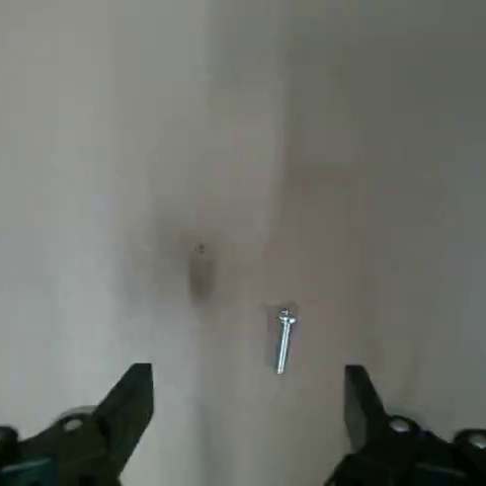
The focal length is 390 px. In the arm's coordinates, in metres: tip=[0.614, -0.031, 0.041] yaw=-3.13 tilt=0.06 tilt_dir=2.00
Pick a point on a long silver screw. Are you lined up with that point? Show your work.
Long silver screw: pixel (288, 318)
Where the gripper would land: (253, 335)
Offset right in the image ≈ 0.017 m
Offset up in the image ≈ 0.009 m
Image right, in the arm's axes = (cos(yaw), sin(yaw)) = (cos(-3.13), sin(-3.13)) = (-1.000, -0.012)
Image up, in the arm's axes = (-sin(yaw), cos(yaw)) = (0.012, -1.000)
Move = offset right × image right + offset up × image up = 0.017 × (-1.000, -0.012) + 0.009 × (0.012, -1.000) = (-0.017, -0.009) m
Goal = tip + move = (0.614, -0.031) + (-0.017, -0.009) = (0.597, -0.040) m
Distance to move = √((-0.017)² + (-0.009)²) = 0.019 m
Lined up (within 0.02 m)? 0.019 < 0.02, so yes
